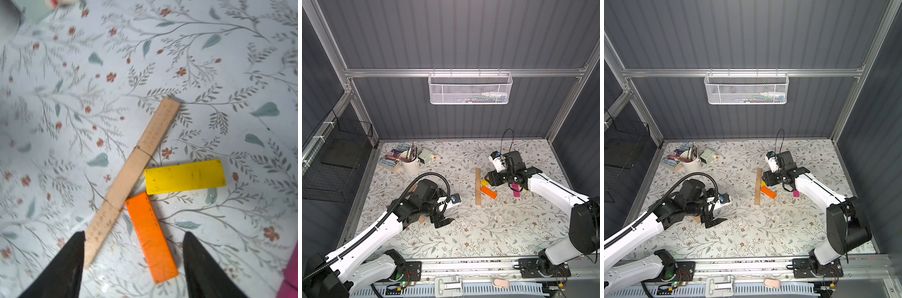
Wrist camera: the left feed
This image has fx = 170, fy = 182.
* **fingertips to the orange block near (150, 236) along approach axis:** 6.7 cm
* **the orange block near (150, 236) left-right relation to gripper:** right
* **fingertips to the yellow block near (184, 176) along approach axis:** 10.1 cm
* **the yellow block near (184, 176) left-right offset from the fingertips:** right by 5.8 cm
